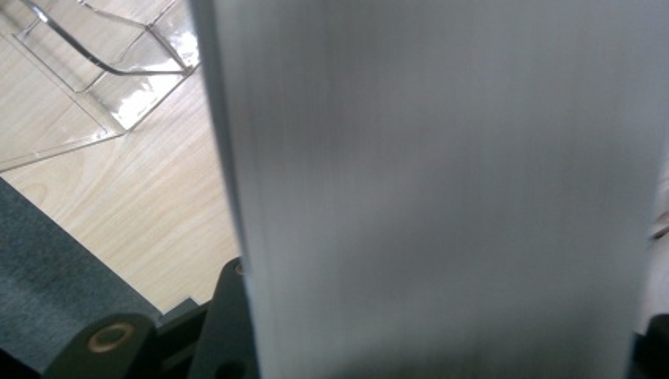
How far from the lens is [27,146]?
0.298 meters

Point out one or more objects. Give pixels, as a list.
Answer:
- clear acrylic stand (101,71)

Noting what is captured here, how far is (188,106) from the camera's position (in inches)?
11.69

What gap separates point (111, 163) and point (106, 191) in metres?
0.029

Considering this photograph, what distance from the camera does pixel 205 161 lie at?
1.030 feet

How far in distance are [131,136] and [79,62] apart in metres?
0.069

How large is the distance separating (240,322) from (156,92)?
281 mm

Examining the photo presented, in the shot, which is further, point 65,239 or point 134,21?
point 65,239

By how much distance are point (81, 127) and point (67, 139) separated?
0.018 meters

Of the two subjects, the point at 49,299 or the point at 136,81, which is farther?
the point at 49,299

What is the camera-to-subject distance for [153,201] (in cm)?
32.3

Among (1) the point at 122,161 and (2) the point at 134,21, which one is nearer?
(2) the point at 134,21

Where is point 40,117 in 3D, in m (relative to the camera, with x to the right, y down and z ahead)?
(-0.252, -0.062, 0.291)

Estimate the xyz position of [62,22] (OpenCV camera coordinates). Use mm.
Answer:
(-216, -132, 269)

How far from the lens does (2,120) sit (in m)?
0.289

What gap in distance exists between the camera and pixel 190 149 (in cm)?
30.9

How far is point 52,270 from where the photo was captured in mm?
1069

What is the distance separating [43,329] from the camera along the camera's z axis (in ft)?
3.747
